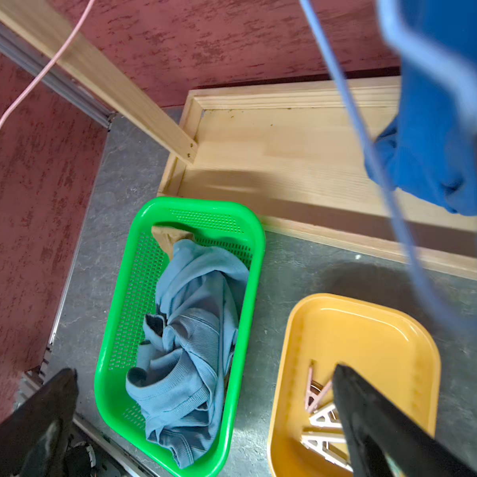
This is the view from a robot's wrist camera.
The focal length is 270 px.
The green basket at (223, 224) sideways from the fingers: how far? -> 3.6cm right, roughly.
In this picture, how far from the camera is the green basket? -> Roughly 48.1cm from the viewpoint.
how far sideways is the yellow tray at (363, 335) from the tool tip -> About 22.9cm right.
